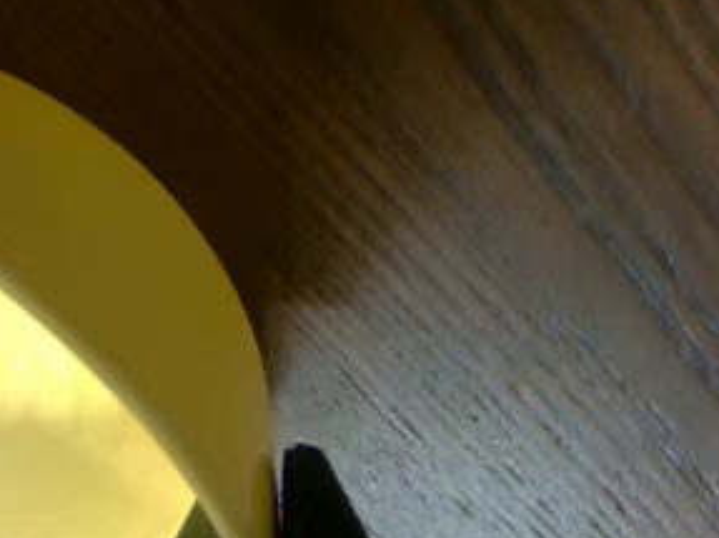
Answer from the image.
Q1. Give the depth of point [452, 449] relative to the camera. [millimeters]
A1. Roughly 117 millimeters.

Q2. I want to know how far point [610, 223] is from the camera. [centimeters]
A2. Roughly 9.9 centimeters.

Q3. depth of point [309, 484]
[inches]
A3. Roughly 3.3 inches.

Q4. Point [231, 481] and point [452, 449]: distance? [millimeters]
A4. Roughly 47 millimeters.

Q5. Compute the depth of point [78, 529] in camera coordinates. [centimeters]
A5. Roughly 12.4 centimeters.

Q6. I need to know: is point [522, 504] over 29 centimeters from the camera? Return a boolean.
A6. False

